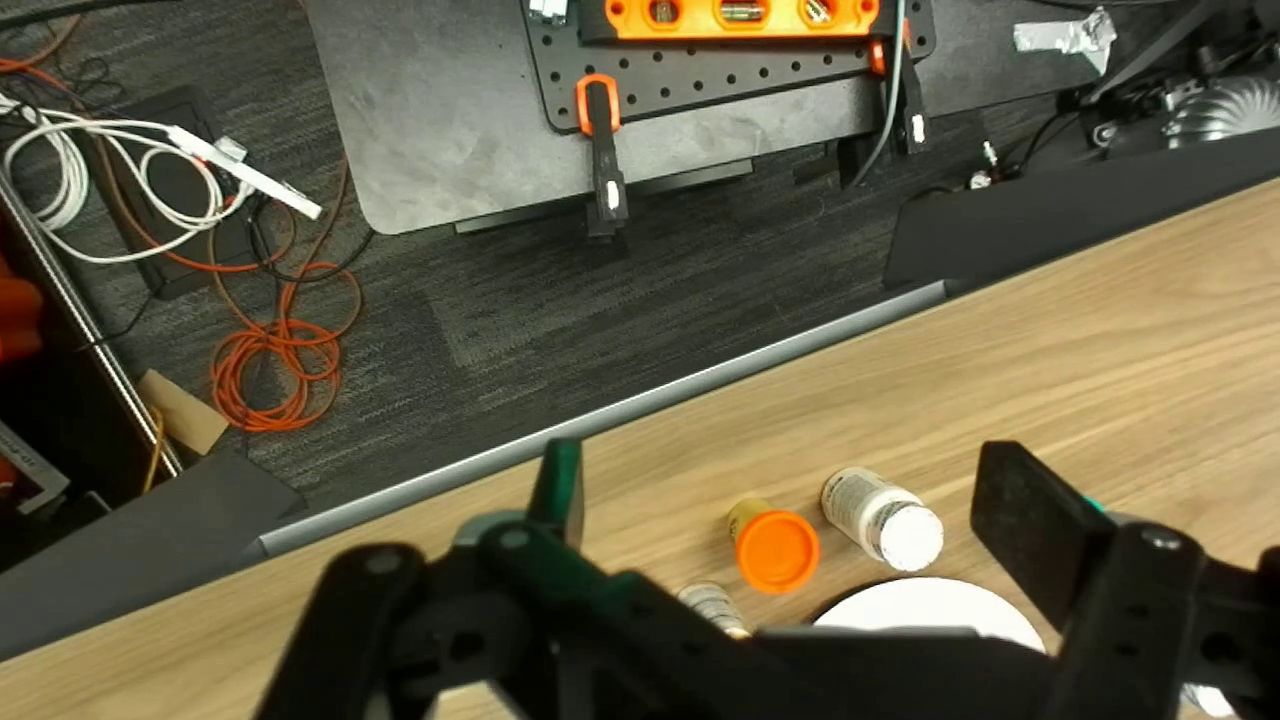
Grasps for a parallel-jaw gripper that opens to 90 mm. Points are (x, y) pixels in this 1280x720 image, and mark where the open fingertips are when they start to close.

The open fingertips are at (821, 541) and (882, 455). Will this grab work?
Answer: No

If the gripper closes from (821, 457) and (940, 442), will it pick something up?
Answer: No

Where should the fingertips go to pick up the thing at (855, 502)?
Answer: [[854, 563], [913, 475]]

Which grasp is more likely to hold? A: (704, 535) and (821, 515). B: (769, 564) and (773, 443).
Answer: A

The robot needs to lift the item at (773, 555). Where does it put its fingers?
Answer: [[734, 582], [793, 493]]

